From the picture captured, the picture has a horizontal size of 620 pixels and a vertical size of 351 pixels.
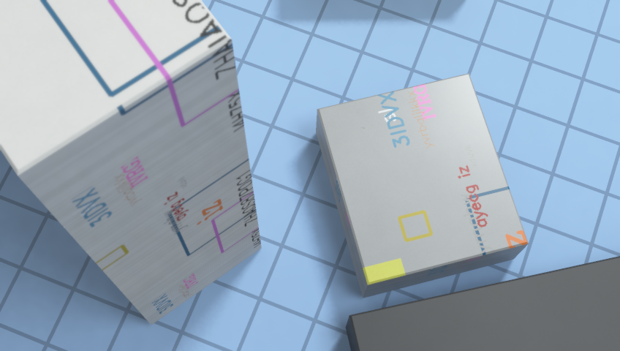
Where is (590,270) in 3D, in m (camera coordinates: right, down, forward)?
(0.121, 0.041, 0.388)

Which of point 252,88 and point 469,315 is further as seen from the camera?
point 252,88

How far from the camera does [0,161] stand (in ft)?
1.426

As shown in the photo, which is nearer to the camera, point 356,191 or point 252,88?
point 356,191

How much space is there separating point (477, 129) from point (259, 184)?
10.6 centimetres

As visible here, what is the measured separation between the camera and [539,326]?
14.96 inches

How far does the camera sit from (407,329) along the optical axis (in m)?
0.379

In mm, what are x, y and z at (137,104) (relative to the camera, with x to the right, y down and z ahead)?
(-42, -17, 221)

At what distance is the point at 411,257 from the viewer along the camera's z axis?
391mm

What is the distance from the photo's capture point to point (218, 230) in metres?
0.354

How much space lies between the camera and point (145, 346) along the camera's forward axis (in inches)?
16.02

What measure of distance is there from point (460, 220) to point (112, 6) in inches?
8.46

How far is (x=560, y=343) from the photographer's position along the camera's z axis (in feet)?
1.240

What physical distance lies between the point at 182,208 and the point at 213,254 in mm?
75

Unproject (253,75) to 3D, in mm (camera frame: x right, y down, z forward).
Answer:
(-28, -50, 451)

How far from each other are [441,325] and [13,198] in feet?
0.685

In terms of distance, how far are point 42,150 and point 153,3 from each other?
4.6cm

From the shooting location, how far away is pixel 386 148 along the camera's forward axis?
407mm

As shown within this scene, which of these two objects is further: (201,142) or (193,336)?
(193,336)

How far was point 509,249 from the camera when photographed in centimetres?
39.6

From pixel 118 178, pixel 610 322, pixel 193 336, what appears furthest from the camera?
pixel 193 336

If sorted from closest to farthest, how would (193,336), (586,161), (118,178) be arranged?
(118,178), (193,336), (586,161)

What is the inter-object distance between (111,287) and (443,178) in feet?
0.524
